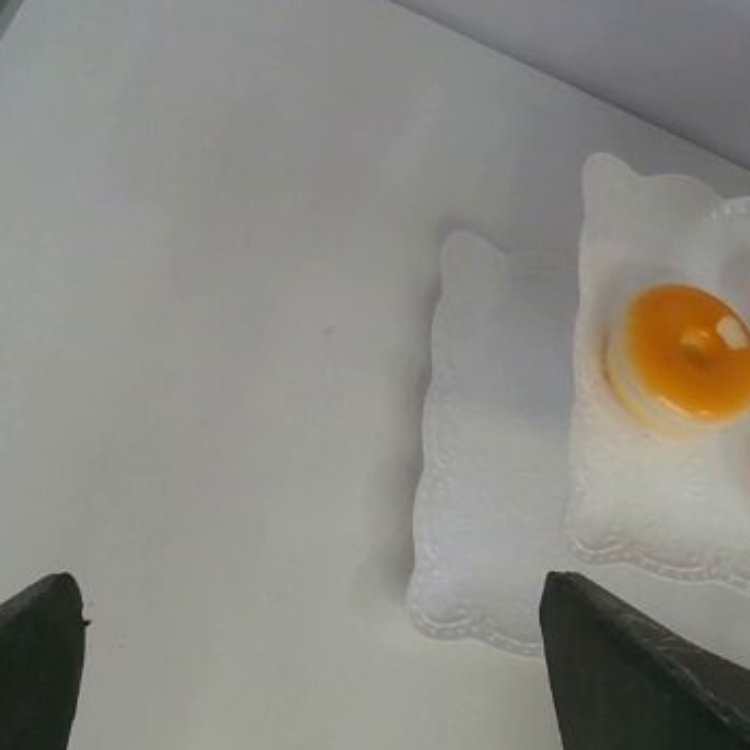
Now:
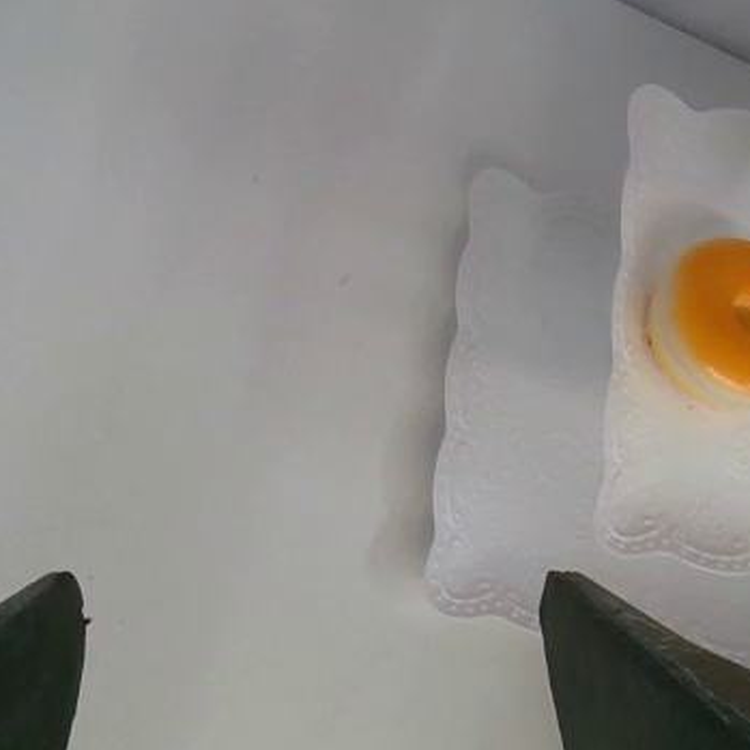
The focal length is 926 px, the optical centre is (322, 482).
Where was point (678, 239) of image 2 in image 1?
[630, 285]
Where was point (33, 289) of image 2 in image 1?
[40, 337]
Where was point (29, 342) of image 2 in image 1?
[35, 386]
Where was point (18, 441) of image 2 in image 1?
[24, 476]
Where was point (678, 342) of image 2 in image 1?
[632, 375]
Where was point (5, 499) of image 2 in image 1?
[12, 530]
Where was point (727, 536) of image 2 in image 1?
[683, 550]
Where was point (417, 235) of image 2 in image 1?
[395, 291]
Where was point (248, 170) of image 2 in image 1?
[238, 232]
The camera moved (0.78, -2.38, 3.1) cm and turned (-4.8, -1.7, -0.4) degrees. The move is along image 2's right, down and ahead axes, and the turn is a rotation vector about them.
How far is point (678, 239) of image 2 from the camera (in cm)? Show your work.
Same point in image 1: (630, 285)
Lens distortion: small
With the camera's turn undone = (630, 285) rotated by (4.8, 1.7, 0.4) degrees = (670, 202)
Disparity in y = 202 - 239 = -37 px
Pixels from centre = 202 - 482 = -280 px
Depth = (focal length × move down - pixels from centre × move ahead) / disparity = (926 × (-2.38) - (-280) × 3.1) / (-37) = (-2203.88 - (-868)) / (-37) = -1335.88 / (-37) = 36.1 cm
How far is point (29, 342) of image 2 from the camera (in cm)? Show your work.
Same point in image 1: (35, 386)
Lens distortion: small
With the camera's turn undone = (35, 386) rotated by (4.8, 1.7, 0.4) degrees = (62, 306)
Disparity in y = 306 - 342 = -36 px
Pixels from centre = 306 - 482 = -176 px
Depth = (focal length × move down - pixels from centre × move ahead) / disparity = (926 × (-2.38) - (-176) × 3.1) / (-36) = (-2203.88 - (-545.6)) / (-36) = -1658.28 / (-36) = 46.1 cm
